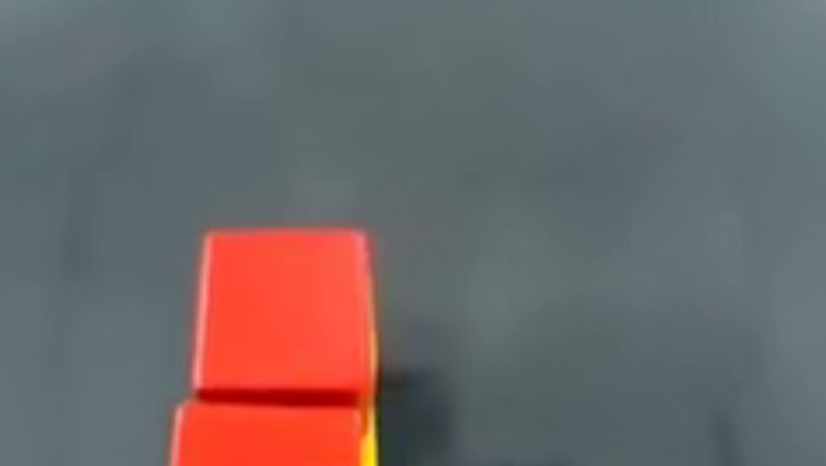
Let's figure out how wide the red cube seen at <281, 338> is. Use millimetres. 29 mm.
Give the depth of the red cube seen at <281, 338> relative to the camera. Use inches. 4.8 in.
